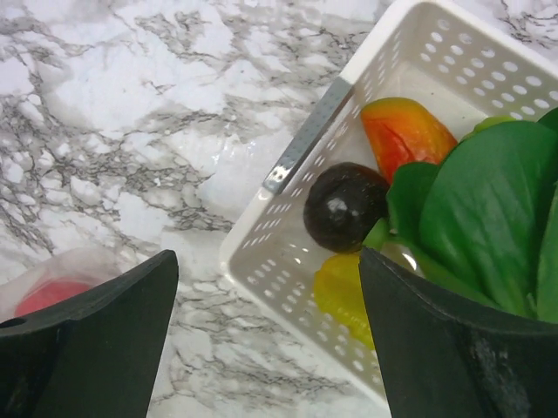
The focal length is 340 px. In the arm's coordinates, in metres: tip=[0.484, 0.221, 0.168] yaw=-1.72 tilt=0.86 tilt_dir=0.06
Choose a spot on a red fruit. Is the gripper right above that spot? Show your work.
Red fruit: at (58, 291)
Where the gripper would land: (305, 233)
Offset right in the picture: about -0.229 m
Offset up in the picture: about -0.058 m
Picture right, in the arm's axes = (cos(yaw), sin(yaw)) = (cos(-1.72), sin(-1.72)) = (-0.149, -0.989)
Picture up, in the arm's axes = (-sin(yaw), cos(yaw)) = (0.989, -0.149)
Move = offset right * picture right + offset up * picture up = -0.229 * (-0.149, -0.989) + (-0.058) * (0.989, -0.149) = (-0.023, 0.235) m
Target = tip + move = (0.484, 0.221) + (-0.023, 0.235) = (0.461, 0.456) m
Distance to move = sqrt((-0.023)^2 + 0.235^2) = 0.236 m
Lined up (within 0.02 m)? 0.236 >= 0.02, so no
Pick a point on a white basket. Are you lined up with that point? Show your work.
White basket: at (429, 52)
Where the gripper would land: (305, 233)
Offset right in the picture: about 0.085 m
Offset up in the picture: about 0.125 m
Picture right, in the arm's axes = (cos(yaw), sin(yaw)) = (cos(-1.72), sin(-1.72)) = (-0.149, -0.989)
Picture up, in the arm's axes = (-sin(yaw), cos(yaw)) = (0.989, -0.149)
Move = offset right * picture right + offset up * picture up = 0.085 * (-0.149, -0.989) + 0.125 * (0.989, -0.149) = (0.111, -0.103) m
Target = tip + move = (0.484, 0.221) + (0.111, -0.103) = (0.595, 0.118) m
Distance to move = sqrt(0.111^2 + (-0.103)^2) = 0.151 m
Lined up (within 0.02 m)? 0.151 >= 0.02, so no
